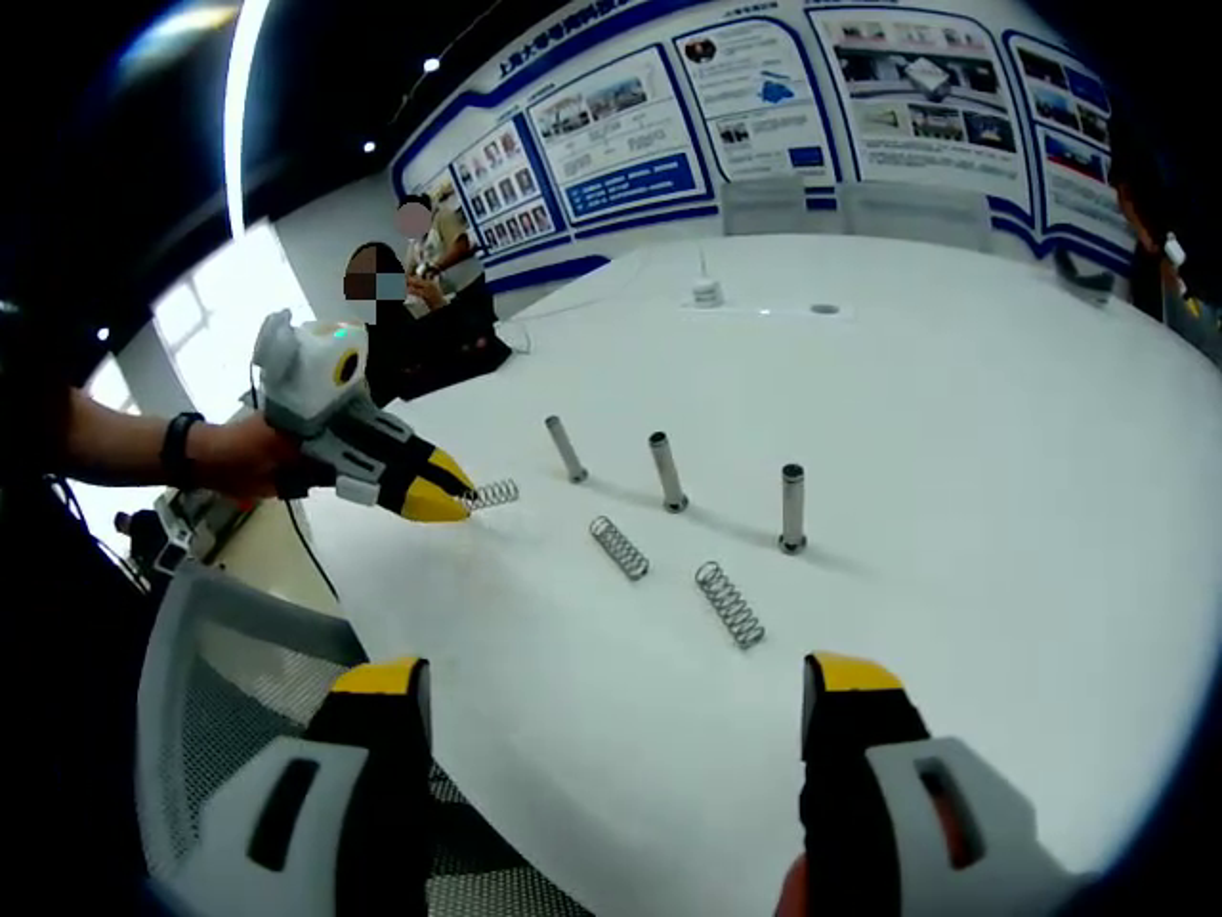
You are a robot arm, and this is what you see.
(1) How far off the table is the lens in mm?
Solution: The camera is at 193 mm.
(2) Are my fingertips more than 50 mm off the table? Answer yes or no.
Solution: yes
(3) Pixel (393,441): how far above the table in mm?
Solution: Its height is 99 mm.
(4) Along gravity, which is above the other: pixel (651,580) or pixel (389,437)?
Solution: It's pixel (389,437).
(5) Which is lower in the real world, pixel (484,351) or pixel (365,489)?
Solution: It's pixel (484,351).
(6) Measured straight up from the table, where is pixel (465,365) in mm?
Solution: It's 24 mm up.
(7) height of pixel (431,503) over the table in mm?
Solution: Its height is 62 mm.
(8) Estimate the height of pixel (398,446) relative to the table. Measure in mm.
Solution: Its height is 94 mm.
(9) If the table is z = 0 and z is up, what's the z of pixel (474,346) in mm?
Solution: Its height is 46 mm.
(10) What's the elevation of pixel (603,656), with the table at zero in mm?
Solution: It's 0 mm up.
